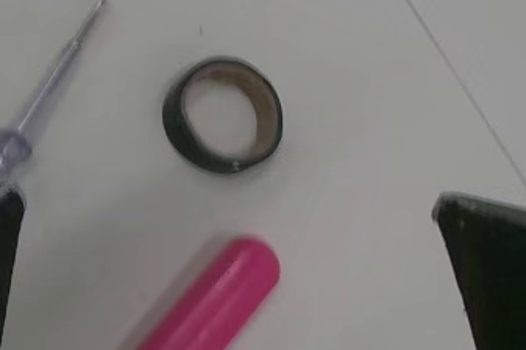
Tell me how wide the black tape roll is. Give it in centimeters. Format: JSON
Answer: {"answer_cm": 4.2}
